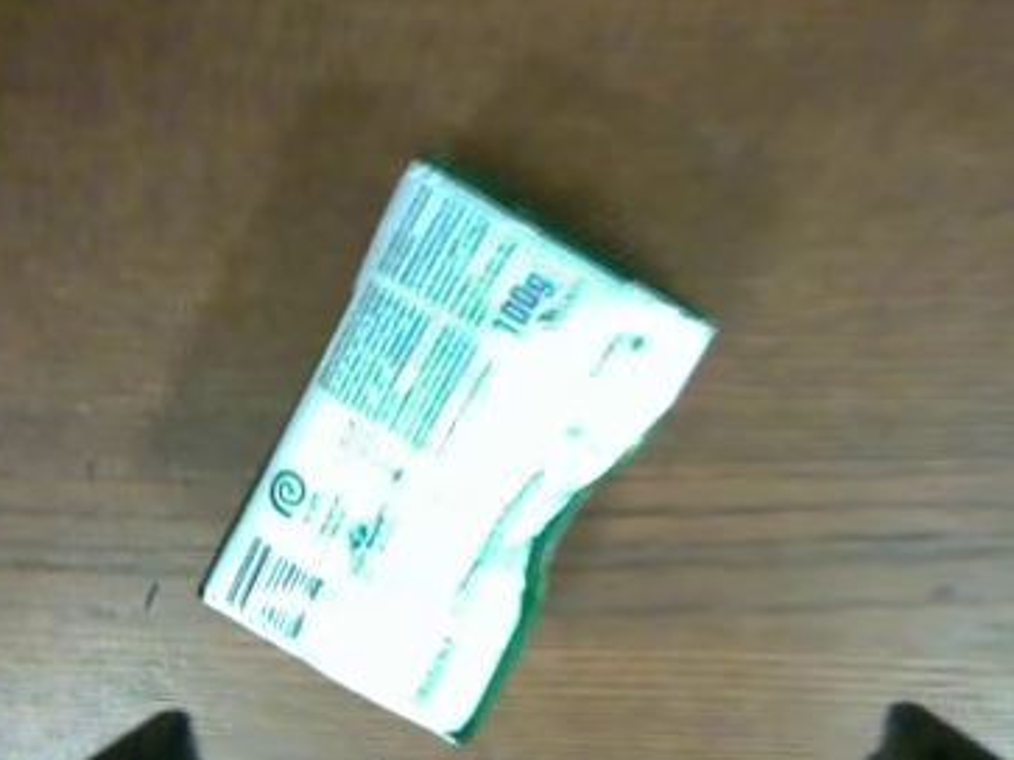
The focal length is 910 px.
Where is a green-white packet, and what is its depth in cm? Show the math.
Location: (509, 361)
Opposite edges: (317, 670), (564, 245)
Span in the image = √((564 − 317)² + (670 − 245)²) = 492 px
True span ≈ 8.4 cm
Distance from the camera = focal length × true span ÷ span in the image = 910 × 8.4 ÷ 492 = 15.5 cm
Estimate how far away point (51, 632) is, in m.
0.190
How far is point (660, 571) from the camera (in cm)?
18.3
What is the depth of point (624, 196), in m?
0.168
